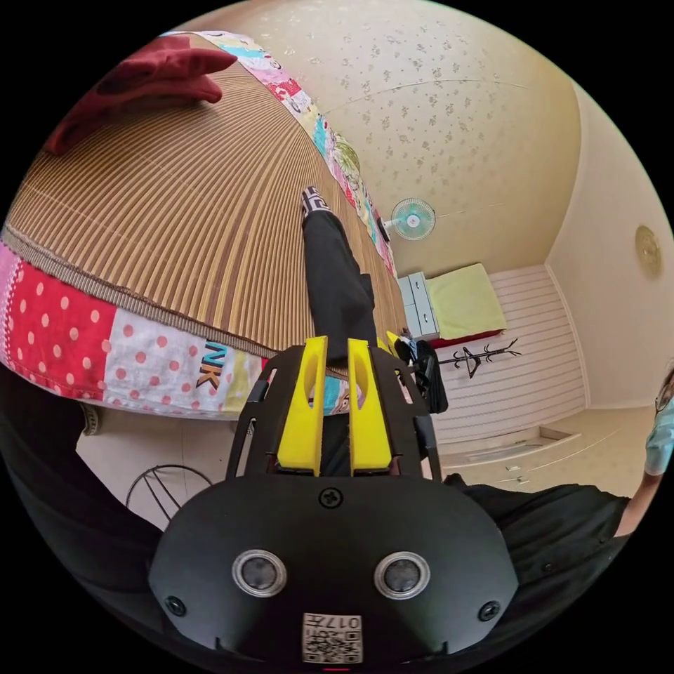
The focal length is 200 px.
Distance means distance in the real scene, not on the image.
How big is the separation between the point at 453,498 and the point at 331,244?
0.407 meters

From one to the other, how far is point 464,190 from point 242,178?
8.195 feet

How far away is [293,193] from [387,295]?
92.4 centimetres

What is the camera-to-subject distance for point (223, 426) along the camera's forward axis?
0.864 m

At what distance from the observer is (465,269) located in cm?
272.8

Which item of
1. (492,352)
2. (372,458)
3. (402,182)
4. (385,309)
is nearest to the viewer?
(372,458)

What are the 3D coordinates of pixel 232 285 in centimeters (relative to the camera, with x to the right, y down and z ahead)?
(-13.2, -7.3, 21.7)

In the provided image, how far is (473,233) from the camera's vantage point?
2.122 meters

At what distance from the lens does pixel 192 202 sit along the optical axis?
16.4 cm

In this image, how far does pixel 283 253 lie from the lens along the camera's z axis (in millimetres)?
326

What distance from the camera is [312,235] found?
14.63 inches

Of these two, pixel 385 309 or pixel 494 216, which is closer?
pixel 385 309

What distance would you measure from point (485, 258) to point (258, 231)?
142.07 inches

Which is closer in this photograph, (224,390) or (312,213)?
(224,390)

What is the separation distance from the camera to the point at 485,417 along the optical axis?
246.3 centimetres

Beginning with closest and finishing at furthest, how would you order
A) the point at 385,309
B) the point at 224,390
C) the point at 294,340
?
1. the point at 224,390
2. the point at 294,340
3. the point at 385,309

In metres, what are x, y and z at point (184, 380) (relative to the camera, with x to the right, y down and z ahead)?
(-0.156, 0.036, 0.162)

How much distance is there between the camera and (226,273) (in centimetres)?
21.0

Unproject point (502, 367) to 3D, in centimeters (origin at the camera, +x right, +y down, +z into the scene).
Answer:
(257.2, 35.8, 248.6)

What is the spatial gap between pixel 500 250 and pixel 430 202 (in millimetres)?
1635

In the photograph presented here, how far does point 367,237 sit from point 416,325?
192.2 cm

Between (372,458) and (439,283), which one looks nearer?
(372,458)

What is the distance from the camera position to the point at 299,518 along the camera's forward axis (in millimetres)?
41
